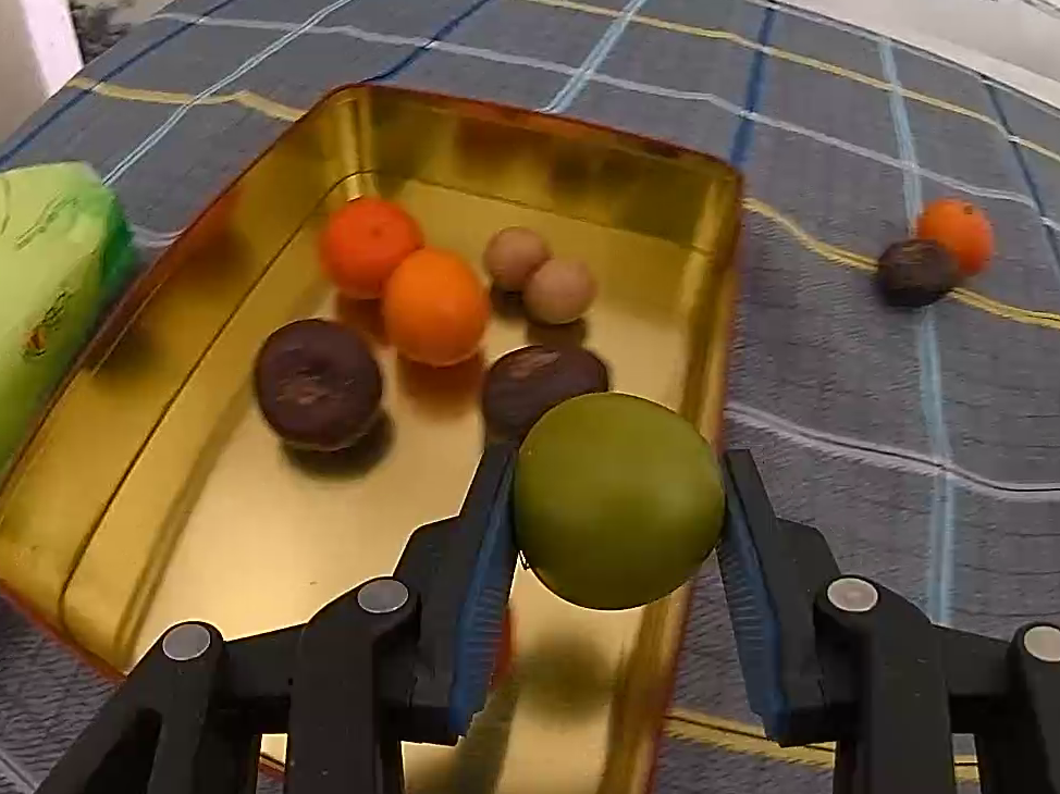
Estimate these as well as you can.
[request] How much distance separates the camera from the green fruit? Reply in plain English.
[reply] Seen from the camera, the green fruit lies at a depth of 100 millimeters.
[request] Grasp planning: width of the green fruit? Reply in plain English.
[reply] Side to side, the width of the green fruit is about 34 millimeters.
